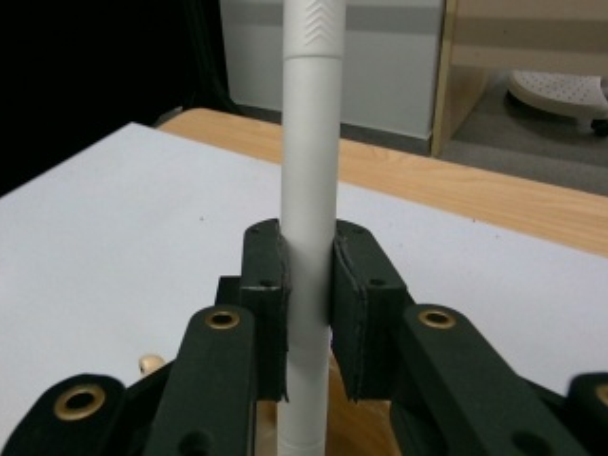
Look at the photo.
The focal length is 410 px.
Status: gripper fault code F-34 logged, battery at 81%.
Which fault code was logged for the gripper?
The logged gripper fault code is F-34.

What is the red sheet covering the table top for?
The sheet on the table is white, not red, and its purpose isn't shown.

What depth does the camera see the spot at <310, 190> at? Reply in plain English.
Looking through the camera, the spot at <310, 190> is about 93 millimetres away.

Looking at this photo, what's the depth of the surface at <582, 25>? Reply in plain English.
The distance between the lens and the surface at <582, 25> is 1112 millimetres.

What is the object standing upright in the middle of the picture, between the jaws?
It is a long white cylindrical stick or tube with a chevron pattern near the top.

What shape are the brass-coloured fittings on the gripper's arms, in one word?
Round

